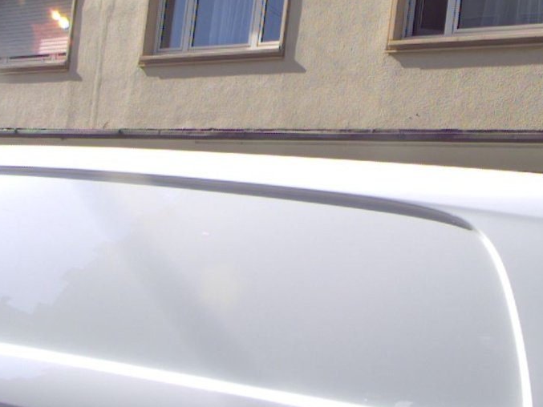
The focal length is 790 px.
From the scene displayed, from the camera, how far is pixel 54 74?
11.9 m

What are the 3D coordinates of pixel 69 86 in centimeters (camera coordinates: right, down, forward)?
(-286, -155, 1169)

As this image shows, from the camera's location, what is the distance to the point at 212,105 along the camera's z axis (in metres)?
10.1

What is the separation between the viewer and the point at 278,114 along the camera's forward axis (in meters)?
9.50

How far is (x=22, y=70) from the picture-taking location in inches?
483

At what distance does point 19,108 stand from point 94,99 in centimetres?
157

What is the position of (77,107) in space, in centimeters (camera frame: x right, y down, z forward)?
(-270, -125, 1149)

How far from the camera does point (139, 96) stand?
426 inches

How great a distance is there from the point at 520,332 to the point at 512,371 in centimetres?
11

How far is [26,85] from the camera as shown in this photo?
40.0 feet

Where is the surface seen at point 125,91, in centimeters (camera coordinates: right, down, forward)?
(-195, -141, 1099)

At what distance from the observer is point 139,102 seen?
10.8 meters

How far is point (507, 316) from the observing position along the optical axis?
1607 millimetres

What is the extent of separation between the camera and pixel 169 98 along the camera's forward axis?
1054cm
